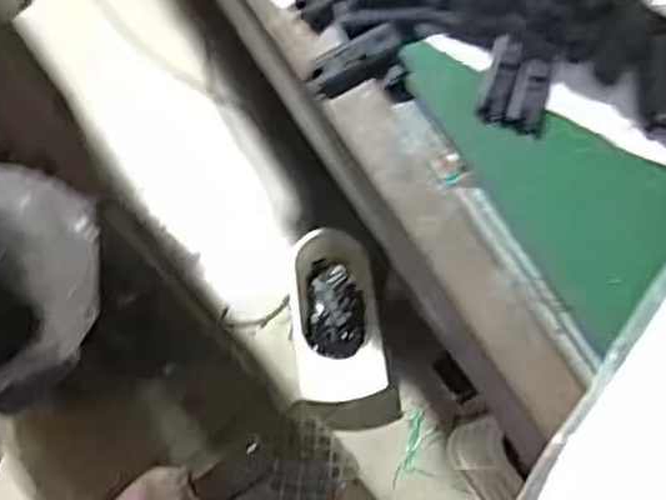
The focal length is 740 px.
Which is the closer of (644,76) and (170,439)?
(644,76)

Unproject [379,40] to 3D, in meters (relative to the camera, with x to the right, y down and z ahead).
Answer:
(0.036, -0.165, 0.581)

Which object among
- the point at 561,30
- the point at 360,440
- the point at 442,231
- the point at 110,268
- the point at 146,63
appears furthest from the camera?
the point at 146,63

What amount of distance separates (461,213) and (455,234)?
18 mm

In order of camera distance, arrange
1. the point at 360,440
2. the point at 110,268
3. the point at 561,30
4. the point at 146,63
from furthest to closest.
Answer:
the point at 146,63 > the point at 360,440 > the point at 110,268 > the point at 561,30

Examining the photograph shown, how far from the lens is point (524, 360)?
515 mm

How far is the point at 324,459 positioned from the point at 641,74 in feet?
2.675

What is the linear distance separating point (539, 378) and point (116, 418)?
890mm

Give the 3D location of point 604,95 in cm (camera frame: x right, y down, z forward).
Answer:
(22.3, -12.7, 60.4)

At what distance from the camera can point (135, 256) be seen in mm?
1236

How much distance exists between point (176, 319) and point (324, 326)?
27.5 centimetres

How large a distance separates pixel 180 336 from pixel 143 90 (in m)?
0.661

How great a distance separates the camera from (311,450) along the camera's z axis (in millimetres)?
1199

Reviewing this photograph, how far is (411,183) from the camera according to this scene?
56.5cm

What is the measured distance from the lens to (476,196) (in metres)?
0.569

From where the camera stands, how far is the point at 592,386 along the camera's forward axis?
20.32 inches

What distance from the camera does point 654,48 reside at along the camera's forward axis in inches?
23.23

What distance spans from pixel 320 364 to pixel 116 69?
2.719 ft

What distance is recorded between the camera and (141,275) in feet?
4.049

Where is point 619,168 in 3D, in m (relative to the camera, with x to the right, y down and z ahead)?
(0.227, -0.065, 0.582)

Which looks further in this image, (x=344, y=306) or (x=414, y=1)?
(x=344, y=306)

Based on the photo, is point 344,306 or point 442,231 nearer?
point 442,231

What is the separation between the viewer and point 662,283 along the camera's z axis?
547 millimetres
